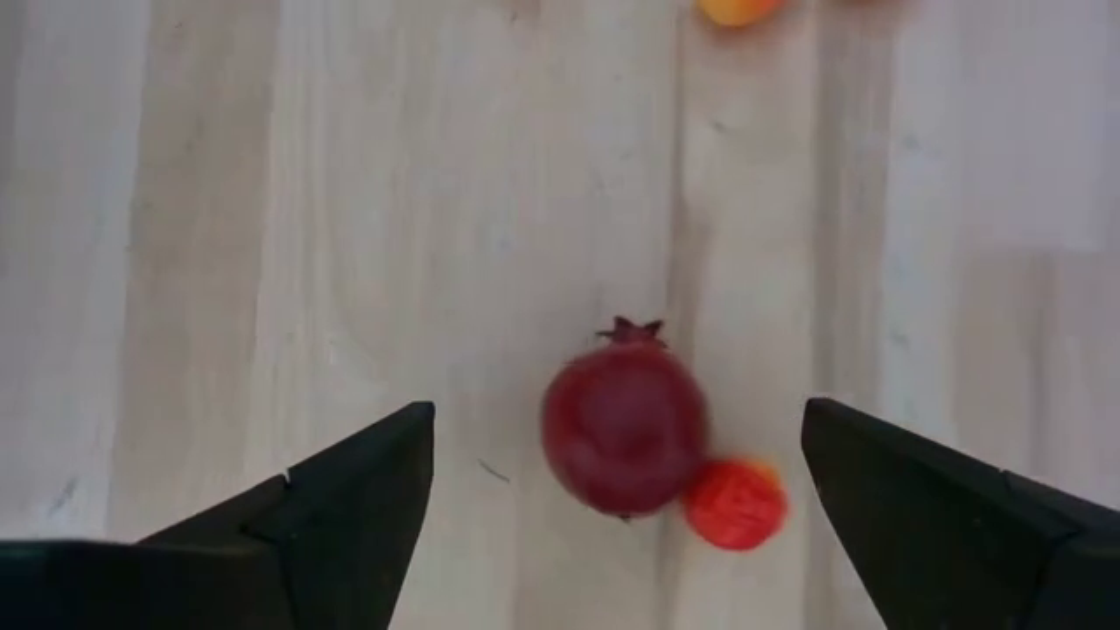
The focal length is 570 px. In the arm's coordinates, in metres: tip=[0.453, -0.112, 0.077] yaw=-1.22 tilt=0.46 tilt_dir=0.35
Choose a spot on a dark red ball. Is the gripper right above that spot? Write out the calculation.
Dark red ball: at (625, 429)
Where the gripper would land: (604, 410)
Error right in the image ≈ 0.005 m
Error up in the image ≈ -0.005 m
Image right, in the arm's axes = (cos(yaw), sin(yaw)) = (cos(-1.22), sin(-1.22)) = (0.344, -0.939)
Image up, in the arm's axes = (-sin(yaw), cos(yaw)) = (0.939, 0.344)
Move = error right × image right + error up × image up = 0.005 × (0.344, -0.939) + (-0.005) × (0.939, 0.344) = (-0.003, -0.006) m
Target = tip + move = (0.453, -0.112) + (-0.003, -0.006) = (0.450, -0.118) m
Distance to move = √((-0.003)² + (-0.006)²) = 0.007 m
Lined up (within 0.02 m)? 0.007 < 0.02, so yes
